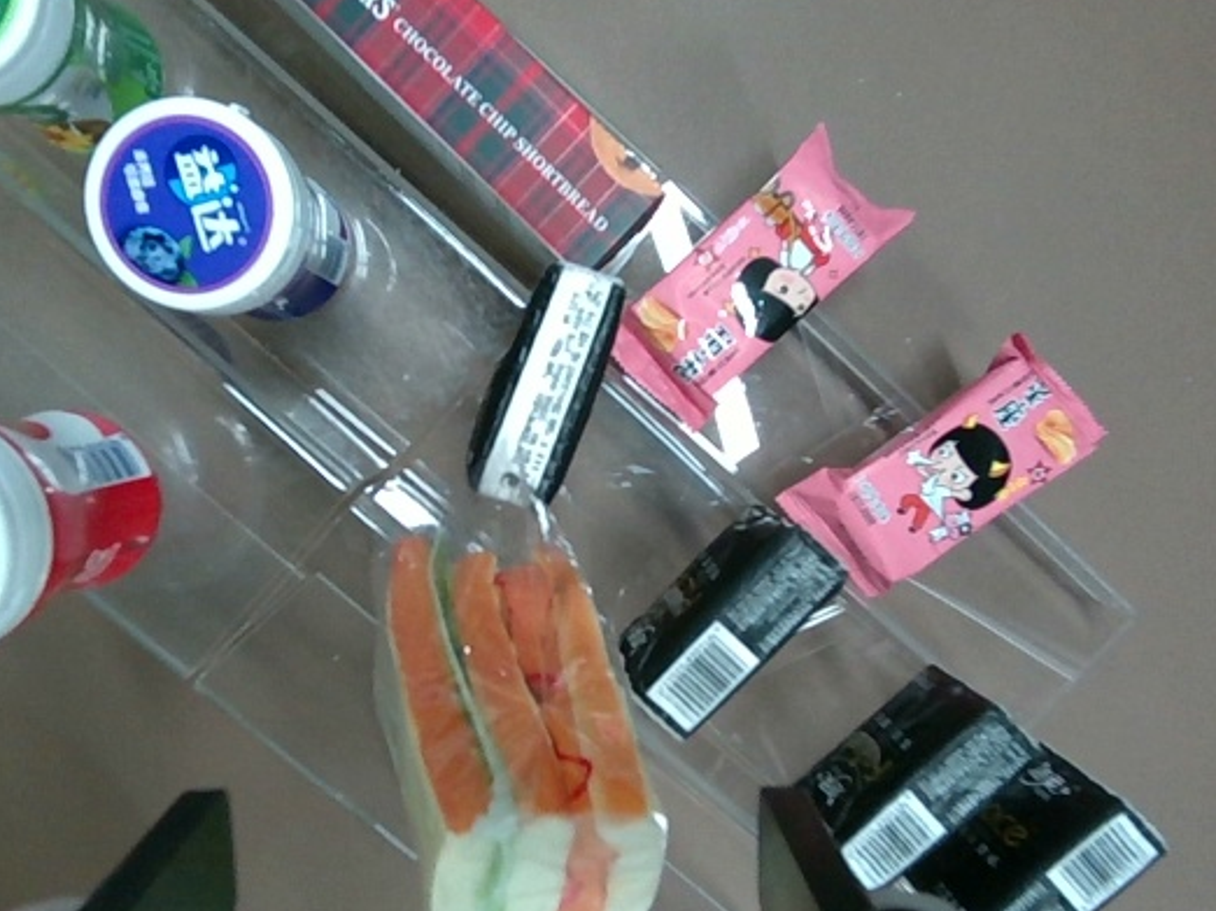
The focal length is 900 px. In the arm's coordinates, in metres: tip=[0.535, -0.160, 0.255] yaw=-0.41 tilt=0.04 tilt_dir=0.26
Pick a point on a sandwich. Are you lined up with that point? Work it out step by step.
Sandwich: pixel (518, 781)
Spot straight below the gripper: (507, 754)
Gap right in the image ≈ 0.002 m
Gap up in the image ≈ -0.004 m
Image right, in the arm's axes = (cos(yaw), sin(yaw)) = (cos(-0.41), sin(-0.41)) = (0.917, -0.399)
Image up, in the arm's axes = (-sin(yaw), cos(yaw)) = (0.399, 0.917)
Move = gap right × image right + gap up × image up = 0.002 × (0.917, -0.399) + (-0.004) × (0.399, 0.917) = (0.000, -0.004) m
Goal = tip + move = (0.535, -0.160) + (0.000, -0.004) = (0.535, -0.164) m
Length of the move = √(0.000² + (-0.004)²) = 0.004 m
Lined up (within 0.02 m)? 0.004 < 0.02, so yes
